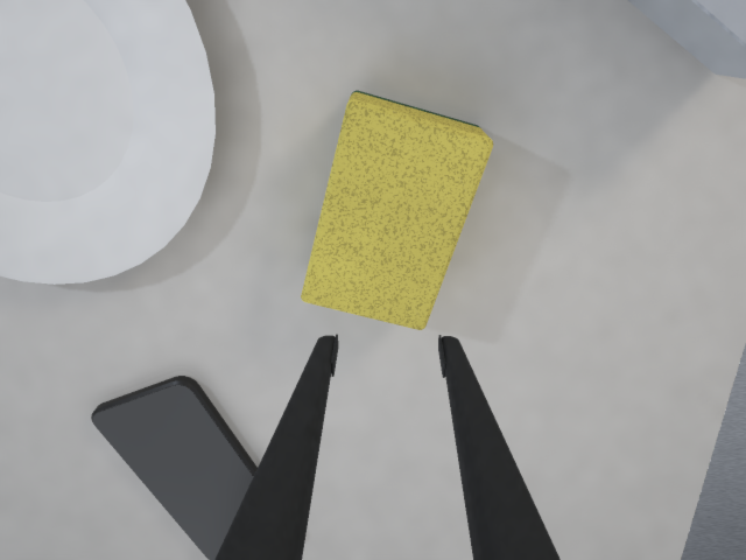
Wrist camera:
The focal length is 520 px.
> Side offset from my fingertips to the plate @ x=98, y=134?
Left by 14.1 cm
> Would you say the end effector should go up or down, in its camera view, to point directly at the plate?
Up
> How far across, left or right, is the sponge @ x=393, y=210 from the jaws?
Right by 0.2 cm
